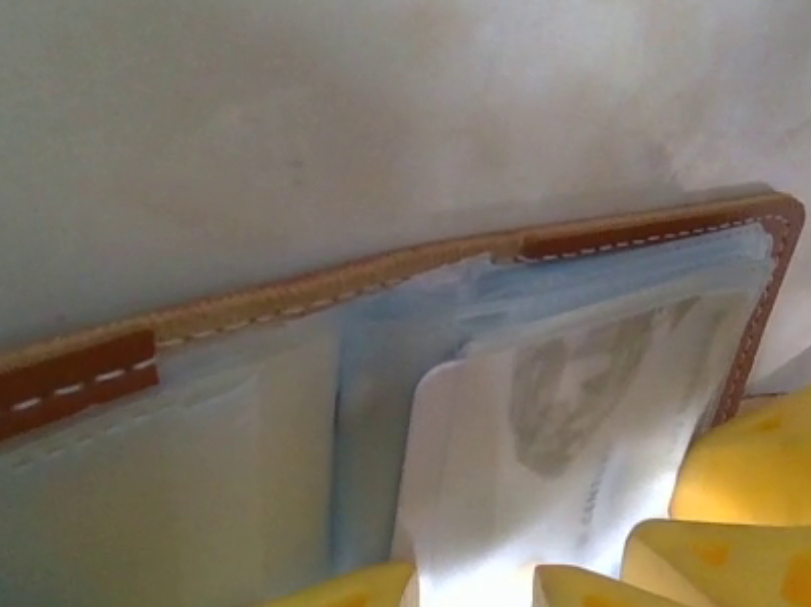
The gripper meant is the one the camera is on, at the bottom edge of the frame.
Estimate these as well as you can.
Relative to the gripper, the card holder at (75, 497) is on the left.
